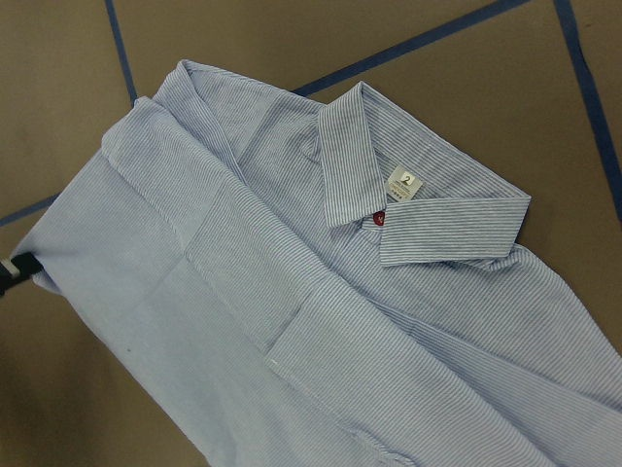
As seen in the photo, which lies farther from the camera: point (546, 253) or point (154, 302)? Point (154, 302)
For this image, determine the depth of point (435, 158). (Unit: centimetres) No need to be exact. 35 centimeters
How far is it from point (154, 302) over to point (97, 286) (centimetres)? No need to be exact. 7 centimeters
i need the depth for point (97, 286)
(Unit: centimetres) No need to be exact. 45 centimeters
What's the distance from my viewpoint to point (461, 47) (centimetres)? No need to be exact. 35 centimeters
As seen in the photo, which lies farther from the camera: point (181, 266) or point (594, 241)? Point (181, 266)
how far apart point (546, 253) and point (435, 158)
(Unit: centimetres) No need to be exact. 11 centimeters
